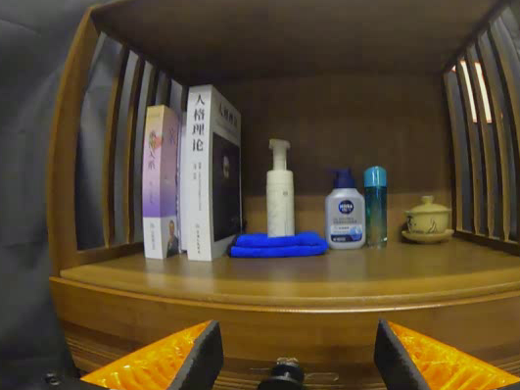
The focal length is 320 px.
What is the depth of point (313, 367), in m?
0.24
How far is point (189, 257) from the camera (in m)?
0.40
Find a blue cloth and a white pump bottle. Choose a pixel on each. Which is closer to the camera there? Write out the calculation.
Blue cloth: pixel (254, 244), depth ≈ 43.4 cm
White pump bottle: pixel (280, 178), depth ≈ 50.4 cm
Compare the depths: 43.4 < 50.4
Answer: blue cloth
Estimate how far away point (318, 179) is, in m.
0.61
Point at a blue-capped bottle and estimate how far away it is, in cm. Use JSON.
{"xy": [375, 175], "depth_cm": 49.9}
